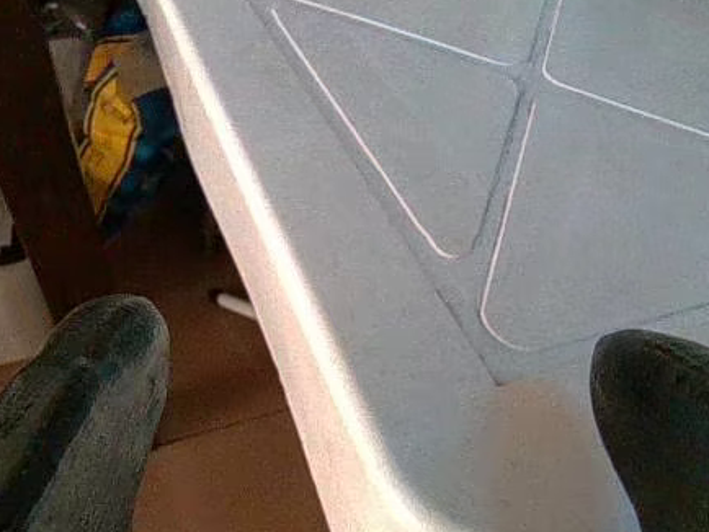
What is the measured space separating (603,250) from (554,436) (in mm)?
53

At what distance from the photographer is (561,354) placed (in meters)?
0.124

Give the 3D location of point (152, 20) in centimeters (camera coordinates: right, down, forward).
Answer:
(-7.8, -9.5, 25.9)

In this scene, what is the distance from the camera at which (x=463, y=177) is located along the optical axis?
0.535 feet

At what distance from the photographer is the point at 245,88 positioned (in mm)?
187

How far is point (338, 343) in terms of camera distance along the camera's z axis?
0.411ft

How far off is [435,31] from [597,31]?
57 mm

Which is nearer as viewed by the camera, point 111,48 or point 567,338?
point 567,338

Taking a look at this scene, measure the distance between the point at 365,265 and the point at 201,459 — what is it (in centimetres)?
79.7

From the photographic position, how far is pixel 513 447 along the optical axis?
11.0 cm

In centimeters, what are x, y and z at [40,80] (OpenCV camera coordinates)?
(-22.0, -13.0, 46.2)

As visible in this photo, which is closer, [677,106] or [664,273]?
[664,273]

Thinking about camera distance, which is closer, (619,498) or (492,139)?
(619,498)

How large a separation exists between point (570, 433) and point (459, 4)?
17.2cm

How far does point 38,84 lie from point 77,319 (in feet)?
1.439

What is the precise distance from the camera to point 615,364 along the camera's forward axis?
9.5 centimetres

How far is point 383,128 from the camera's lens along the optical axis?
0.176m

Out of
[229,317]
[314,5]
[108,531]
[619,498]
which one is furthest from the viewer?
[229,317]

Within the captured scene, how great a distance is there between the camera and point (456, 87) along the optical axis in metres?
0.193

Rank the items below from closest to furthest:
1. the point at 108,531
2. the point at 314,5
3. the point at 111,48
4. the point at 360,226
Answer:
the point at 108,531 < the point at 360,226 < the point at 314,5 < the point at 111,48

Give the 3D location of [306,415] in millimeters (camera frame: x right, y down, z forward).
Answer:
(-10, 32, 140)

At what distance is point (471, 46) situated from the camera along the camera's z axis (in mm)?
213

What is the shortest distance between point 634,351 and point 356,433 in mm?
48
